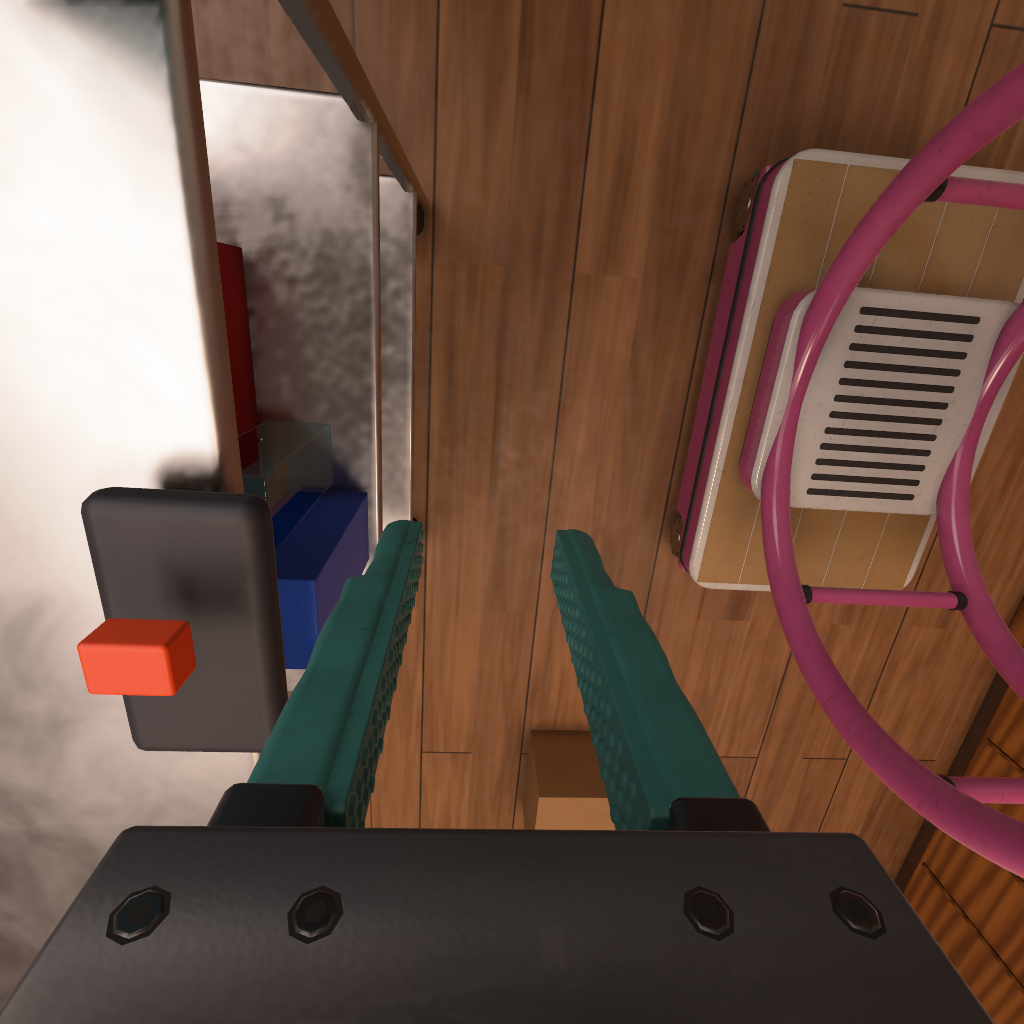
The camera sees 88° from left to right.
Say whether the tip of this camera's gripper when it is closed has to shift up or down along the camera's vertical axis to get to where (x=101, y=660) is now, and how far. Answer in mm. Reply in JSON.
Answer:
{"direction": "down", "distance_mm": 40}

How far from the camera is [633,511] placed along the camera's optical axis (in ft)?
4.113

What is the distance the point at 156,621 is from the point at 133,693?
2.5 centimetres

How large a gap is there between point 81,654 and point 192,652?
0.109ft

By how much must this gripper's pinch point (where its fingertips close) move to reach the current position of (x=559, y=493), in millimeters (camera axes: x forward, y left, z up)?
(1059, -117, 54)

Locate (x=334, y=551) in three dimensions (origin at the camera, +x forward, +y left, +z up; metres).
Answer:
(0.492, 0.164, -0.037)

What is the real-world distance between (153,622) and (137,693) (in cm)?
2.5

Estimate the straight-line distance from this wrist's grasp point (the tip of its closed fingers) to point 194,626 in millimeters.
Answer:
143

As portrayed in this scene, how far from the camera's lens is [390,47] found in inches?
35.95

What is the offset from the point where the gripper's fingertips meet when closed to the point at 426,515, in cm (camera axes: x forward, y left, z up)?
(106.0, 19.0, 0.4)

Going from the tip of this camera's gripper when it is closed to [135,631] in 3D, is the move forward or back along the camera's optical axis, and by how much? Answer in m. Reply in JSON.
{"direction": "forward", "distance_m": 0.023}

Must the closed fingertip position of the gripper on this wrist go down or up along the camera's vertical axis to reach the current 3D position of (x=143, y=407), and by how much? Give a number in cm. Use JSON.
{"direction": "up", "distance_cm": 5.6}

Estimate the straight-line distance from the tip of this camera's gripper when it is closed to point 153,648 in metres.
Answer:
0.123

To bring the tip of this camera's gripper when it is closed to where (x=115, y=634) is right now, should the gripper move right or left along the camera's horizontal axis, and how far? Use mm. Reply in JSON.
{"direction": "left", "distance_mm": 133}

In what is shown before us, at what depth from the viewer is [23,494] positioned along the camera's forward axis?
23.4 cm

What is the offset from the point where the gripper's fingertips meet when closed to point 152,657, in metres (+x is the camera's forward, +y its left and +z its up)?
(0.017, 0.118, -0.039)

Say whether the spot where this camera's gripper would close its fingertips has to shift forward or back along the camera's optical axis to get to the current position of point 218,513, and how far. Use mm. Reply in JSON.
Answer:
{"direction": "forward", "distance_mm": 40}

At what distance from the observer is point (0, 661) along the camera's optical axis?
26.3 cm

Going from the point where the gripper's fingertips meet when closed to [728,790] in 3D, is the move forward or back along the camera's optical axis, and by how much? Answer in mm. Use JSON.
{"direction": "back", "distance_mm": 90}

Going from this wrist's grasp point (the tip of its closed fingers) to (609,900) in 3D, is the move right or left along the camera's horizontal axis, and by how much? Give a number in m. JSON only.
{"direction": "right", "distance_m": 0.017}
